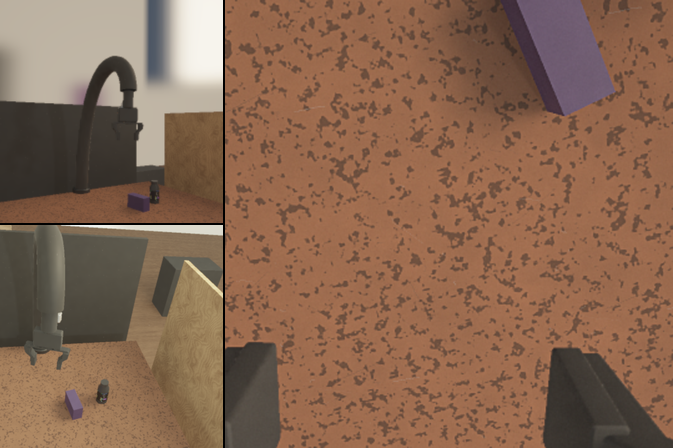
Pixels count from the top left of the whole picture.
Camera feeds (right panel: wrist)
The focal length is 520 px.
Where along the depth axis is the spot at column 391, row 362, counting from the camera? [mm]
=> Around 438mm.
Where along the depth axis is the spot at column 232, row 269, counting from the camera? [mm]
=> Around 413mm.
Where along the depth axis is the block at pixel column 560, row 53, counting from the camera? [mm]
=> Around 323mm.
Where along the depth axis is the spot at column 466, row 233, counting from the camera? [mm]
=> Around 409mm.
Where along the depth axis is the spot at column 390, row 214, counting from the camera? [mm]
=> Around 403mm.
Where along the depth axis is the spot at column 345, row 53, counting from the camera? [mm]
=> Around 370mm.
